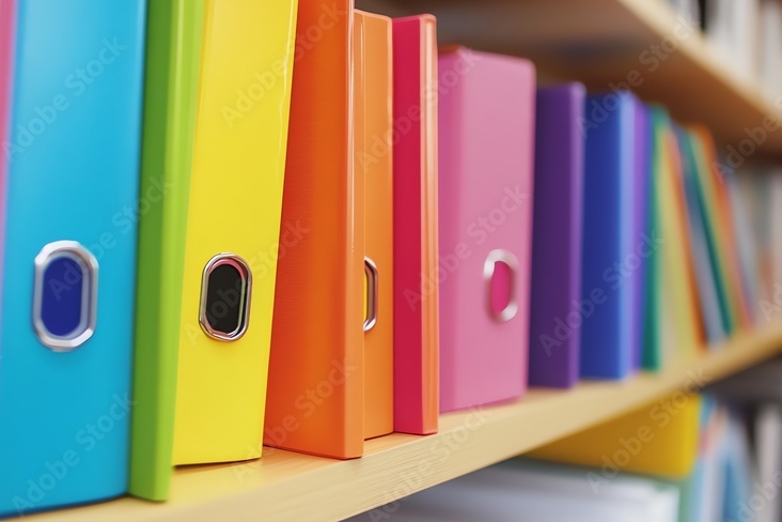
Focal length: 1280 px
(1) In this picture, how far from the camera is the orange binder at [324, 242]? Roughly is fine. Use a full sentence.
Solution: The estimated depth of the orange binder at [324, 242] from the camera is 36 in.
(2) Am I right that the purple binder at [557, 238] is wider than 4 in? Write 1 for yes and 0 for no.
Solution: 0
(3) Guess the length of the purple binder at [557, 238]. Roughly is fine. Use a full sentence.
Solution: The span of the purple binder at [557, 238] along its longest direction is 11 in.
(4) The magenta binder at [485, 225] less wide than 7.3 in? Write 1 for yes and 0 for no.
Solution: 1
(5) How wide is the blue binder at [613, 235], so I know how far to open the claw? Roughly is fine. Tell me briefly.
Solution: The blue binder at [613, 235] is roughly 3 in across.
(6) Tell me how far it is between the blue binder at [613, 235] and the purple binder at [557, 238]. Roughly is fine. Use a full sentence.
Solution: The actual distance between the blue binder at [613, 235] and the purple binder at [557, 238] is close to 4 in.
